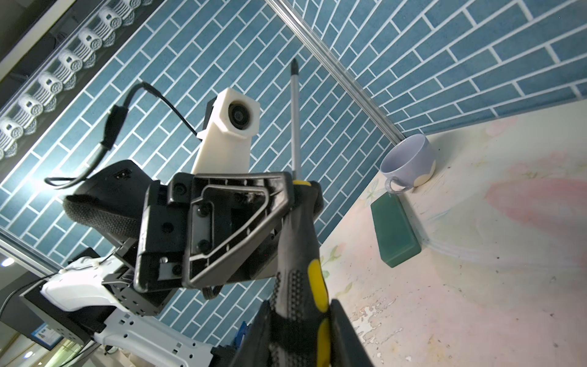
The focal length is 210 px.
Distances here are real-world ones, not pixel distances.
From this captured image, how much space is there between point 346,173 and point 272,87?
377 mm

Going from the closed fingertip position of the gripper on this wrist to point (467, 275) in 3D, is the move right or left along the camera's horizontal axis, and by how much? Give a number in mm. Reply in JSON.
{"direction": "right", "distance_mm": 240}

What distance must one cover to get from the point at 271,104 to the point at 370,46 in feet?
1.071

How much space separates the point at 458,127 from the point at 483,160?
7.74 inches

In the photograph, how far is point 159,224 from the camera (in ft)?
0.408

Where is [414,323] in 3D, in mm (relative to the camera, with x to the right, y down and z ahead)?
(175, 184, 302)

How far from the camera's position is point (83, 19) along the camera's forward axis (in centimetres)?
49.7

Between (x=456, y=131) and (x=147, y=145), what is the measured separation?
86.3cm

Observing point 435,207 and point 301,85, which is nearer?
point 435,207

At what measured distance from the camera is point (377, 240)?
0.483 meters

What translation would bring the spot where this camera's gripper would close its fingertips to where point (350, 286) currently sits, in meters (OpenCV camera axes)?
(0.122, 0.152, 0.365)

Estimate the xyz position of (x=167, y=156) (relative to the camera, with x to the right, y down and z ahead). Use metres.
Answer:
(-0.400, -0.095, 0.646)

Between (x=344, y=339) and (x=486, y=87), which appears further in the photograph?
(x=486, y=87)

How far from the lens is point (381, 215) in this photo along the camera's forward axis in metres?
0.497

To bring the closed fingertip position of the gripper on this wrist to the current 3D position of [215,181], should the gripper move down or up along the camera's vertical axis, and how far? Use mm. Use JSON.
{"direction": "up", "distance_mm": 55}

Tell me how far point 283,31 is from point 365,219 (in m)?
0.622

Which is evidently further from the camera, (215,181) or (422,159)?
(422,159)

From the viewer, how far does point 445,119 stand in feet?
1.811

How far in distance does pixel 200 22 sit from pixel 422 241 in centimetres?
81.9

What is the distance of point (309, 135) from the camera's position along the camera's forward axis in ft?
2.358

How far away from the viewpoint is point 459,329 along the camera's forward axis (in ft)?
0.839

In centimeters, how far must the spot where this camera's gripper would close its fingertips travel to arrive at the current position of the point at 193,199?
8.5

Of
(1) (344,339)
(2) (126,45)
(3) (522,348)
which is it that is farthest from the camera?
(2) (126,45)

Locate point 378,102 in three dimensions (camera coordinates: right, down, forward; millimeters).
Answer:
(283, -273, 698)

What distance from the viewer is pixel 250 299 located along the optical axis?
2.340ft

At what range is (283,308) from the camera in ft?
0.249

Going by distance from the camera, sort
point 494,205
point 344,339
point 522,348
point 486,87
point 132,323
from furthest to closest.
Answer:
point 486,87
point 132,323
point 494,205
point 522,348
point 344,339
